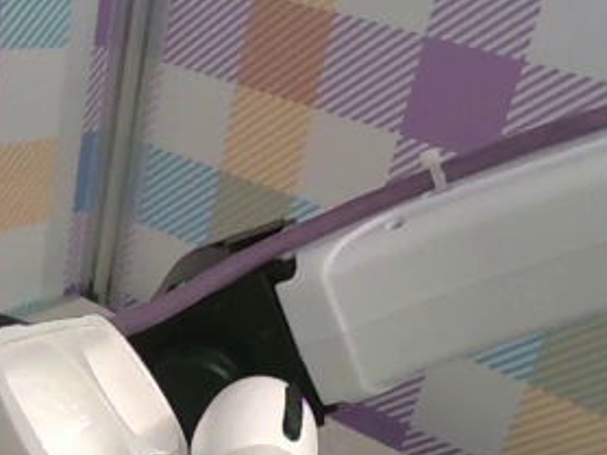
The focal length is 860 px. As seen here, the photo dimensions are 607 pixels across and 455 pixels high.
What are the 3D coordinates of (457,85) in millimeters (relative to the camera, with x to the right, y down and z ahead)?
(130, -119, 751)

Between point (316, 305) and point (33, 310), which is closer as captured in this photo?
point (316, 305)

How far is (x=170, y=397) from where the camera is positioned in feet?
0.880

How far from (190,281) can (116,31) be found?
63.8 centimetres

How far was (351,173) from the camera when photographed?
0.811m

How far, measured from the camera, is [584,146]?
0.274m

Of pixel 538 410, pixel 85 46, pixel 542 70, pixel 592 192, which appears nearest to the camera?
pixel 592 192

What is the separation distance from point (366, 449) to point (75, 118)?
434 mm

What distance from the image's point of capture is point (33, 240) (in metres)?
0.858

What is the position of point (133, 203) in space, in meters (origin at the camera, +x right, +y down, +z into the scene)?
(-0.186, -0.025, 0.930)

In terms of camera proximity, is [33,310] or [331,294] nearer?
[331,294]

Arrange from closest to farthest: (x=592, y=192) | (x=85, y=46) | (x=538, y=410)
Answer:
(x=592, y=192)
(x=538, y=410)
(x=85, y=46)

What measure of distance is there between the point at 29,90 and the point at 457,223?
0.614m

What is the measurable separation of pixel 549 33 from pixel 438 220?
487mm

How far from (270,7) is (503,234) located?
594 millimetres

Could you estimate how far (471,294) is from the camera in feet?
0.904

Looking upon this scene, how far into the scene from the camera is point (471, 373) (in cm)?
78.7

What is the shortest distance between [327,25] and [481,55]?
146mm

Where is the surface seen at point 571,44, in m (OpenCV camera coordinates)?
(0.210, -0.143, 0.702)

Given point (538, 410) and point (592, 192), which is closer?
point (592, 192)

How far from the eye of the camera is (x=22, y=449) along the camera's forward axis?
72 millimetres

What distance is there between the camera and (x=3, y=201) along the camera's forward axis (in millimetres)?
802

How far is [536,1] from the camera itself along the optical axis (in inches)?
27.92
